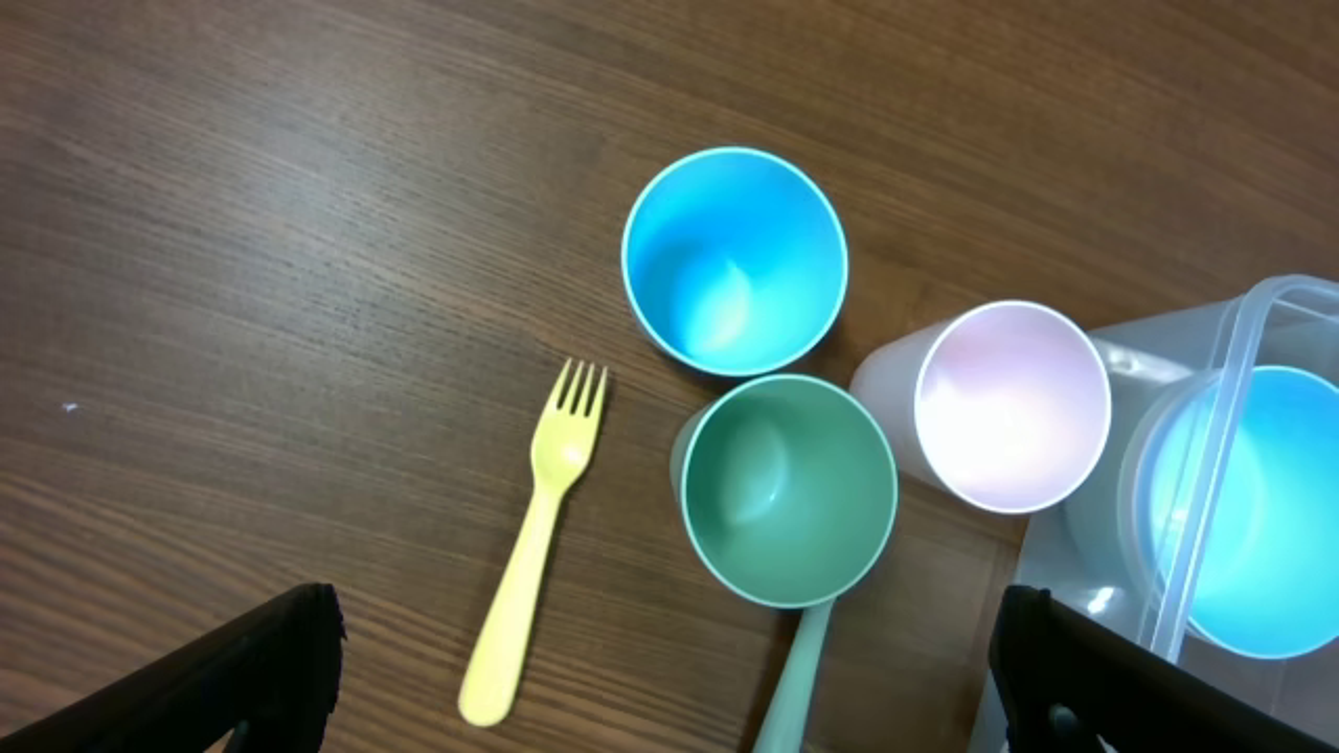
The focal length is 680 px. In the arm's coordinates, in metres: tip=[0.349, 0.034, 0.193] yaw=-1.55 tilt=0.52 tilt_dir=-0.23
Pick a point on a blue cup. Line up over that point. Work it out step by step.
Blue cup: pixel (733, 233)
Going straight down, the gripper lands at: (601, 474)
Offset right in the image ≈ 0.053 m
Offset up in the image ≈ 0.103 m
Image right, in the arm's axes = (cos(yaw), sin(yaw)) = (cos(-1.55), sin(-1.55)) = (0.021, -1.000)
Image up, in the arm's axes = (-sin(yaw), cos(yaw)) = (1.000, 0.021)
Move = offset right * image right + offset up * image up = 0.053 * (0.021, -1.000) + 0.103 * (1.000, 0.021) = (0.104, -0.051) m
Target = tip + move = (0.349, 0.034) + (0.104, -0.051) = (0.453, -0.017) m
Length of the move = sqrt(0.104^2 + (-0.051)^2) = 0.116 m
Lined up before moving (within 0.02 m)? 0.116 >= 0.02, so no
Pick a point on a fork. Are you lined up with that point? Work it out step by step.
Fork: pixel (570, 421)
Going straight down, the gripper lands at: (601, 474)
Offset right in the image ≈ -0.015 m
Offset up in the image ≈ 0.023 m
Image right, in the arm's axes = (cos(yaw), sin(yaw)) = (cos(-1.55), sin(-1.55)) = (0.021, -1.000)
Image up, in the arm's axes = (-sin(yaw), cos(yaw)) = (1.000, 0.021)
Move = offset right * image right + offset up * image up = -0.015 * (0.021, -1.000) + 0.023 * (1.000, 0.021) = (0.023, 0.015) m
Target = tip + move = (0.349, 0.034) + (0.023, 0.015) = (0.372, 0.049) m
Length of the move = sqrt(0.023^2 + 0.015^2) = 0.027 m
Lined up (within 0.02 m)? 0.027 >= 0.02, so no
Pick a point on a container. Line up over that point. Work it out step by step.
Container: pixel (1183, 354)
Going straight down, the gripper lands at: (601, 474)
Offset right in the image ≈ 0.224 m
Offset up in the image ≈ 0.052 m
Image right, in the arm's axes = (cos(yaw), sin(yaw)) = (cos(-1.55), sin(-1.55)) = (0.021, -1.000)
Image up, in the arm's axes = (-sin(yaw), cos(yaw)) = (1.000, 0.021)
Move = offset right * image right + offset up * image up = 0.224 * (0.021, -1.000) + 0.052 * (1.000, 0.021) = (0.057, -0.223) m
Target = tip + move = (0.349, 0.034) + (0.057, -0.223) = (0.406, -0.189) m
Length of the move = sqrt(0.057^2 + (-0.223)^2) = 0.230 m
Lined up before moving (within 0.02 m)? 0.230 >= 0.02, so no
